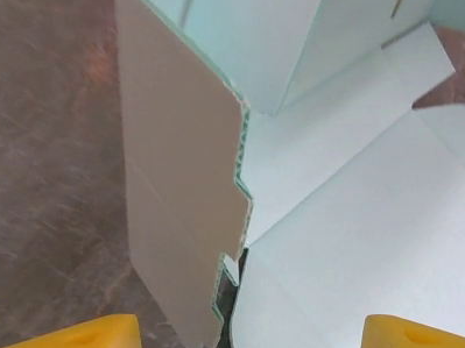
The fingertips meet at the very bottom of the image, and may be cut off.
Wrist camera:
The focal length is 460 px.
1. Depth reading at the paper box at pixel (277,142)? Tell me briefly.
21.7 cm or so.
2. How far does the paper box at pixel (277,142) sit to either side of the jaws? Tell me briefly.
About 1.2 cm right, I think.
